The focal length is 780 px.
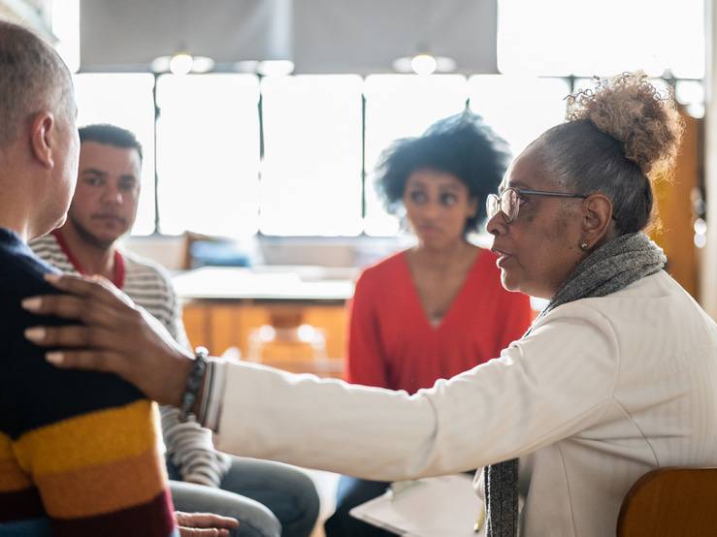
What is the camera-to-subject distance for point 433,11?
763 cm

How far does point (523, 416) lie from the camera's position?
40.5 inches

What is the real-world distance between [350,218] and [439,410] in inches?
293

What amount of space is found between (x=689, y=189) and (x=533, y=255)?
622 cm

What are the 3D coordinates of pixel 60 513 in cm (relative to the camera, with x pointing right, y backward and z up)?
(-31, -81, -25)

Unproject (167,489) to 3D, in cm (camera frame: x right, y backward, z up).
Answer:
(-22, -89, -25)

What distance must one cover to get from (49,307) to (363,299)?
5.16 ft

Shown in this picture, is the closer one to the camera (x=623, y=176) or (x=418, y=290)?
(x=623, y=176)

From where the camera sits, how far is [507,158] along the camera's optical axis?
2.57 meters

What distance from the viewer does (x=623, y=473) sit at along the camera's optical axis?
3.74 feet

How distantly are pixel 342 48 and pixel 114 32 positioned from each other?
2.26 meters

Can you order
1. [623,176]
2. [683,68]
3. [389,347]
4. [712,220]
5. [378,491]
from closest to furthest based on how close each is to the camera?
[623,176] → [378,491] → [389,347] → [712,220] → [683,68]

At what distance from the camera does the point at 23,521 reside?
0.84 meters

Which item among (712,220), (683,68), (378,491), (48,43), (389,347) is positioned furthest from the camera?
(683,68)

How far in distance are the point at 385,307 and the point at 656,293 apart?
1.20 m

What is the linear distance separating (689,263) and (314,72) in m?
4.11

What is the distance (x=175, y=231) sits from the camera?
27.6 ft

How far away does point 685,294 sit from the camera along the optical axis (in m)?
1.24

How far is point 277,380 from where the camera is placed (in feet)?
3.15

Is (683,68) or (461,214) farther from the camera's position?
(683,68)

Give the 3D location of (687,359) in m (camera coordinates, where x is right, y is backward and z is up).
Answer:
(0.48, -1.13, -0.13)

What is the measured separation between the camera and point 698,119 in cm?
703

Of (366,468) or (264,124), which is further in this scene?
(264,124)
